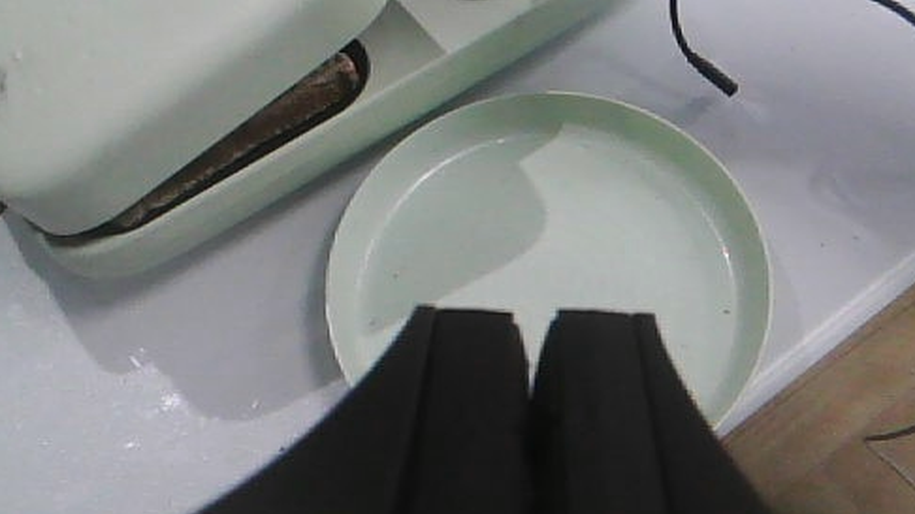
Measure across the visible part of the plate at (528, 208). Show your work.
Actual size ≈ 18.3 cm
Edges: (341, 223), (769, 274)
Size in the image = √((769 - 341)² + (274 - 223)²) = 431 px
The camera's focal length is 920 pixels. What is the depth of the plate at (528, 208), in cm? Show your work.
Distance from the camera = focal length · actual size / size in the image = 920 · 18.3 / 431 = 39.1 cm
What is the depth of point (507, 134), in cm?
43.3
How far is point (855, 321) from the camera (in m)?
0.39
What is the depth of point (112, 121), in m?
0.32
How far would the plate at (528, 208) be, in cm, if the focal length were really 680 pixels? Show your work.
Distance from the camera = focal length · actual size / size in the image = 680 · 18.3 / 431 = 28.9 cm
